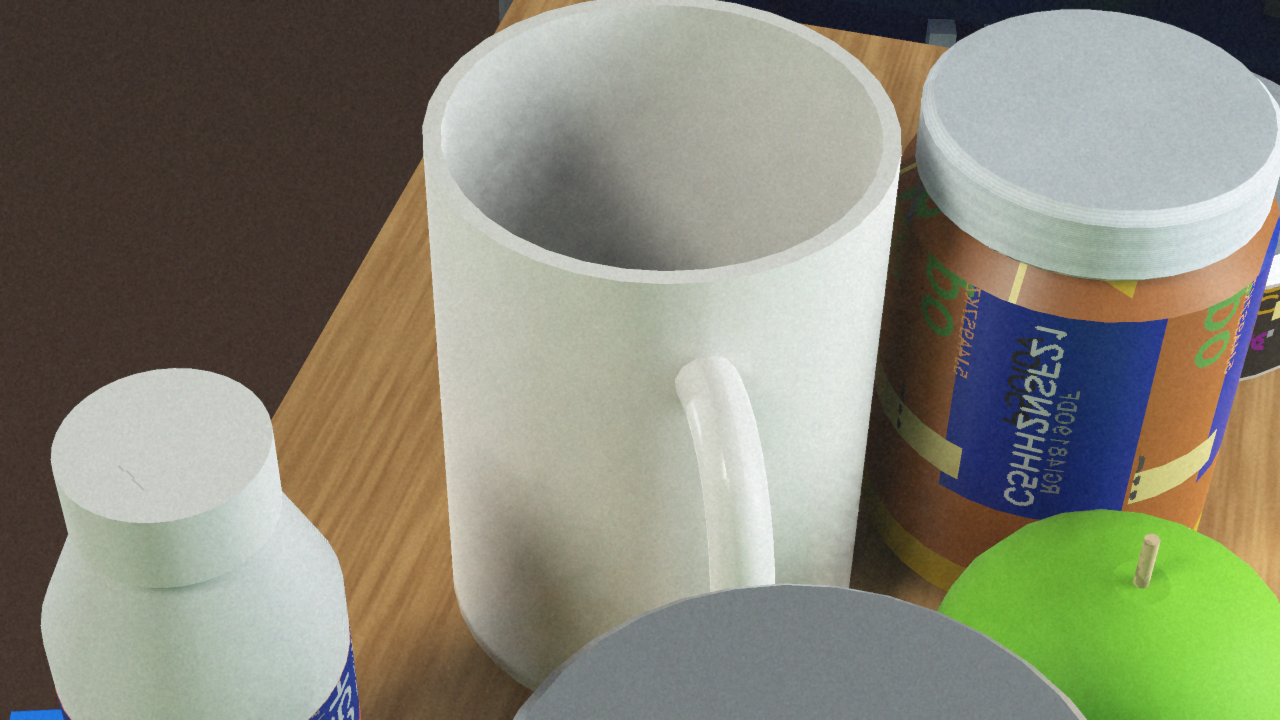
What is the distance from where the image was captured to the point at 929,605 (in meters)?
0.412

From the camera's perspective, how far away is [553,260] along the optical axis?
0.322 m

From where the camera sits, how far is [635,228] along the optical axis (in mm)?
408

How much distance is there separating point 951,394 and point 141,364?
1.888m

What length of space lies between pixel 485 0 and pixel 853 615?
8.135 feet

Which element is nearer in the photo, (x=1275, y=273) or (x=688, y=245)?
(x=688, y=245)

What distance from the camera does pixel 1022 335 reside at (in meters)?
0.358

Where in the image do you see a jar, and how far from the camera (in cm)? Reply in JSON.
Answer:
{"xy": [1067, 282], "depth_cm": 35.3}

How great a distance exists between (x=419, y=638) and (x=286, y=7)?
7.691 ft

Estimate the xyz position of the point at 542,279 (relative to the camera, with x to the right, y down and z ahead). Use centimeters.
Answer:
(-1.5, -1.2, 32.4)

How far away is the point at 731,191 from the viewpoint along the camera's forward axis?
1.307ft

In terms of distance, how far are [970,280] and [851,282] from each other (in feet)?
0.102

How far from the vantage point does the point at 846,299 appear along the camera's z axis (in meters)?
0.338

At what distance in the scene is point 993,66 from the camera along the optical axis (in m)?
0.371

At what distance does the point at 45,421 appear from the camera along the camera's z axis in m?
2.115

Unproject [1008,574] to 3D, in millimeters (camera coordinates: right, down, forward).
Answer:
(60, 35, 346)

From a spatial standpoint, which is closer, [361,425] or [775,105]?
[775,105]

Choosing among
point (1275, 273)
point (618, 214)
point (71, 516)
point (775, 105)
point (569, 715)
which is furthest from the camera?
point (1275, 273)
